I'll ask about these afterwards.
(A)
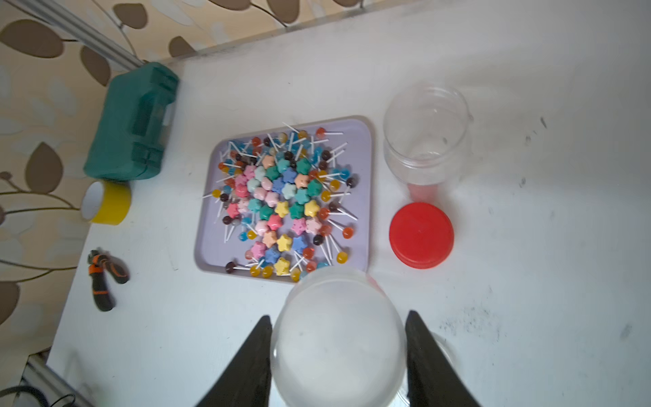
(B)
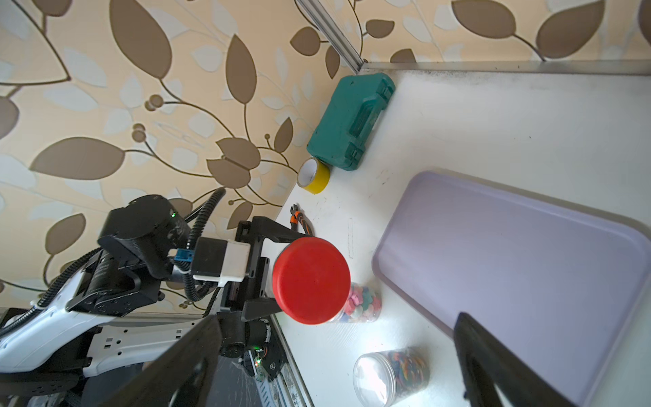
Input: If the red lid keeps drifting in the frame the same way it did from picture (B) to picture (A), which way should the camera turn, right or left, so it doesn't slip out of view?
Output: right
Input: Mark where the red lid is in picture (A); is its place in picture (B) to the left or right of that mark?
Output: left
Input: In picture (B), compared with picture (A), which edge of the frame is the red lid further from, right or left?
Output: right
